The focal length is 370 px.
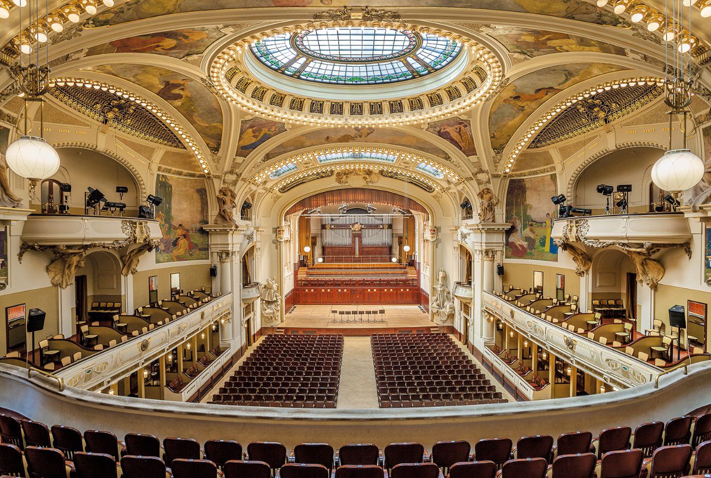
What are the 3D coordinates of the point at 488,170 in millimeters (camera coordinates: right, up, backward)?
(5758, 2985, -15883)

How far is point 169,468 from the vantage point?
413 cm

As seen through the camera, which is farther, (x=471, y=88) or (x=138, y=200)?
(x=138, y=200)

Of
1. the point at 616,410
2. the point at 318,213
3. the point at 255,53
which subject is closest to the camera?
the point at 616,410

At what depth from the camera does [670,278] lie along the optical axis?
400 inches

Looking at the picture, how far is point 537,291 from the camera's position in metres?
16.5

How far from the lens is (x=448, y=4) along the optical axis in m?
6.41

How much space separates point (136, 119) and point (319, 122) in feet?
21.8

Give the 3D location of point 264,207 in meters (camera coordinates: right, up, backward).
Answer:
(-5.52, 1.88, -22.14)

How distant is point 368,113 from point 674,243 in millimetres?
10115

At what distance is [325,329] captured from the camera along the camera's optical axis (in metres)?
22.5

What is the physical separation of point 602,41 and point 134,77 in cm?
1167

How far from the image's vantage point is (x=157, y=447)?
410 cm

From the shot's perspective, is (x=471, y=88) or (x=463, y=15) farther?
(x=471, y=88)

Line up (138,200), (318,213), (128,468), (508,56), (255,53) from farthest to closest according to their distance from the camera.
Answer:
(318,213)
(138,200)
(255,53)
(508,56)
(128,468)

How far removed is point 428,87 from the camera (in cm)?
1288

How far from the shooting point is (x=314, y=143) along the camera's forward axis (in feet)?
53.4

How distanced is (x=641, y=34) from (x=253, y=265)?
18.9 meters

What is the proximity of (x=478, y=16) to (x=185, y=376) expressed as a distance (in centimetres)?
1416

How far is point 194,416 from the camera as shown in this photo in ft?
14.8

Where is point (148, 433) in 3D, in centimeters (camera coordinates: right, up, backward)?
(-265, -248, -468)

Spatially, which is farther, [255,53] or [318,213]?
[318,213]

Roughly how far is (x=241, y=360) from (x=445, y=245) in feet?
45.6
